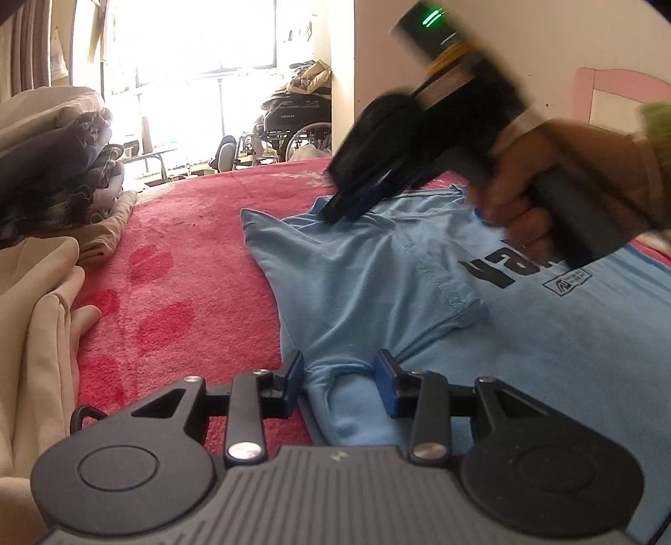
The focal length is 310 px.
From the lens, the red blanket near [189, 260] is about 25.9 cm away.
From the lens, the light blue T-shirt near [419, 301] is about 20.3 cm away.
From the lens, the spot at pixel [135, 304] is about 20.1 cm away.
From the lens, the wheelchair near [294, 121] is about 184.6 cm away.
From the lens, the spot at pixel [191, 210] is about 36.6 cm away.
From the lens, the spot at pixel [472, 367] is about 15.5 cm away.
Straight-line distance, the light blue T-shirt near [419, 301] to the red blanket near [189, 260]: 20.0 cm.
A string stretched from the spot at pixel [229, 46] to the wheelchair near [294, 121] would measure 149.9 cm.
